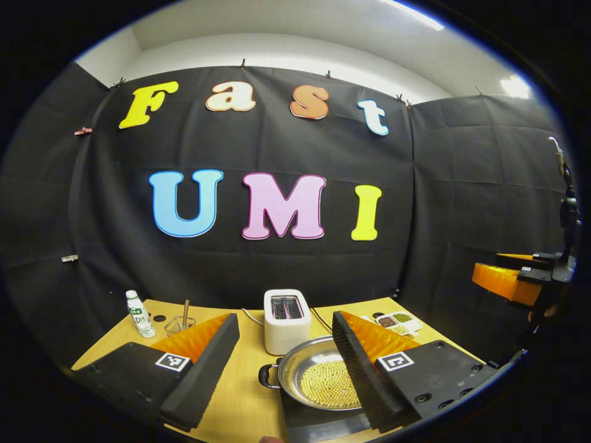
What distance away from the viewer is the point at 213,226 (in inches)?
29.99

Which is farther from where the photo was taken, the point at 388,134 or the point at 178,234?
the point at 388,134

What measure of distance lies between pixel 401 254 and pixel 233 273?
88.4 centimetres

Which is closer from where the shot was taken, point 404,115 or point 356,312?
point 356,312

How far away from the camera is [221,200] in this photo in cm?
76.1

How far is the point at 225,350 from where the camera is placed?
0.095 metres

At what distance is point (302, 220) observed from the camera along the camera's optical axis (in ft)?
2.791

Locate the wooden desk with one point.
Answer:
[243,400]

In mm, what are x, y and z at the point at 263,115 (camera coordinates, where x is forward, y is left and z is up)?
(768, 135, 545)

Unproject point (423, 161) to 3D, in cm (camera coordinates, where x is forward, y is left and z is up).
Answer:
(91.5, -74.6, 39.5)

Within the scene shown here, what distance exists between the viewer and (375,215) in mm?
927

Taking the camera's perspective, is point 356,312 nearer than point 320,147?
Yes

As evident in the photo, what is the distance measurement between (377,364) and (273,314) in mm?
461

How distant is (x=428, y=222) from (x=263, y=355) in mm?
1045

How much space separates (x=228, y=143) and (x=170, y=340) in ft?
2.747

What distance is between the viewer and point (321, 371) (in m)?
0.320

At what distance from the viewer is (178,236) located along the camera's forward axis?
72.3 centimetres

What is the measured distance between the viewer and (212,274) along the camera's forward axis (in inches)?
30.56

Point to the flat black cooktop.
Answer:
(316, 425)
